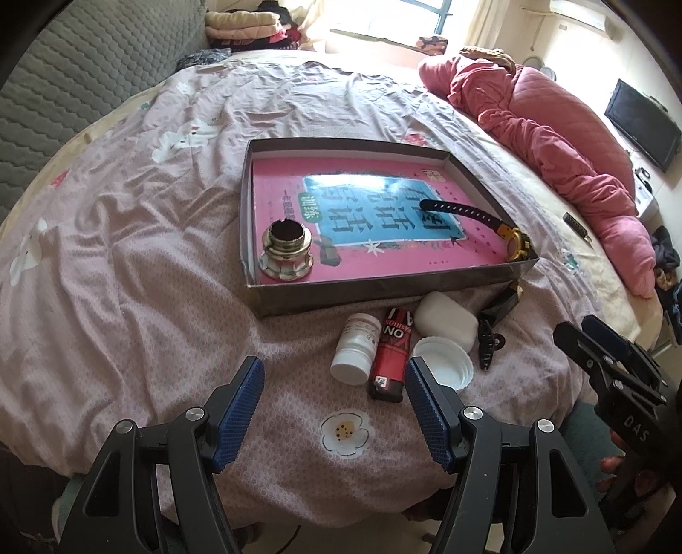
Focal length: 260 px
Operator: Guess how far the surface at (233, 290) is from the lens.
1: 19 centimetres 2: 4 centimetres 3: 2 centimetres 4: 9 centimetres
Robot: 1: 19 centimetres
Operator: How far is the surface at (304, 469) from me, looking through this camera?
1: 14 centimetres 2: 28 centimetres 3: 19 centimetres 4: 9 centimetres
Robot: 1: 14 centimetres
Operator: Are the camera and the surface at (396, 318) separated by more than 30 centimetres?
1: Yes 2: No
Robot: 2: No
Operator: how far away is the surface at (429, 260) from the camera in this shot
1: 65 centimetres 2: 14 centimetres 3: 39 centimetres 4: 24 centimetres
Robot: 4: 24 centimetres
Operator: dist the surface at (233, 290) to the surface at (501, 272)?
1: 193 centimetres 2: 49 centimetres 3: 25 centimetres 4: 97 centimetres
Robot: 3: 25 centimetres
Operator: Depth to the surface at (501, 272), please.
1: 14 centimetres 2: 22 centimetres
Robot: 2: 22 centimetres
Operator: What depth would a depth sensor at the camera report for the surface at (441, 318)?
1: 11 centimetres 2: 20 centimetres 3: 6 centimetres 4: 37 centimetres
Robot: 2: 20 centimetres
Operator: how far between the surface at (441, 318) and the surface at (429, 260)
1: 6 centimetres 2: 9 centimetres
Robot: 1: 6 centimetres
